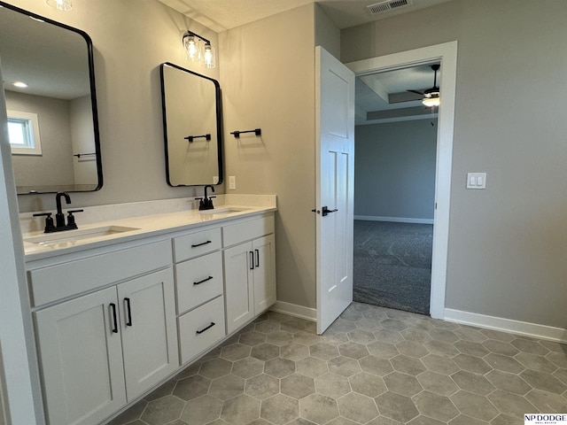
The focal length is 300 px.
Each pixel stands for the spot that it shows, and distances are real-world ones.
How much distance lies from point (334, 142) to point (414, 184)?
212 inches

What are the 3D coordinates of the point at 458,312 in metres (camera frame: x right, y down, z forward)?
(1.38, 0.79, 2.40)

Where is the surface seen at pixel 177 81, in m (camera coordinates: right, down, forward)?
(-0.80, -0.99, 2.30)

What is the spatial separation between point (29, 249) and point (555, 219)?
9.74 feet

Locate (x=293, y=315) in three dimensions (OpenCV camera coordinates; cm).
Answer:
(9, 88, 259)

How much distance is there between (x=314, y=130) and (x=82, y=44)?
1547 mm

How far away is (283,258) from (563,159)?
208 centimetres

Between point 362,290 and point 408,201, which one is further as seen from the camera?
point 408,201

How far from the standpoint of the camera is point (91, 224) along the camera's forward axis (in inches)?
70.7

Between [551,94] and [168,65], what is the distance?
2.63m

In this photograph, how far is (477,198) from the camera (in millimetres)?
2268

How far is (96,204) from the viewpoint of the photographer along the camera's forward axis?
6.08 ft

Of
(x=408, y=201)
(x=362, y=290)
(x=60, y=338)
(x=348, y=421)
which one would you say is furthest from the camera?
(x=408, y=201)

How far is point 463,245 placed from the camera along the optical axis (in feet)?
7.70

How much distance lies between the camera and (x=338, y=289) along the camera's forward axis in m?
2.52

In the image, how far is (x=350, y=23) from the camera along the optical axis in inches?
99.4

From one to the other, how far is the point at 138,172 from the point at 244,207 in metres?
0.86

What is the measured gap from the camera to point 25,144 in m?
1.56

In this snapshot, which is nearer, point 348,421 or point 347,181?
point 348,421

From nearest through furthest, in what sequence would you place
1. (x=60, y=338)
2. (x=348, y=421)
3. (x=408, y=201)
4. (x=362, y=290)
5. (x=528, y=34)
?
(x=60, y=338) < (x=348, y=421) < (x=528, y=34) < (x=362, y=290) < (x=408, y=201)

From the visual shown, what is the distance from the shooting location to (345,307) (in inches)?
106

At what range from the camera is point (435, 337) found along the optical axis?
7.22ft

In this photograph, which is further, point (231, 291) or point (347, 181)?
point (347, 181)
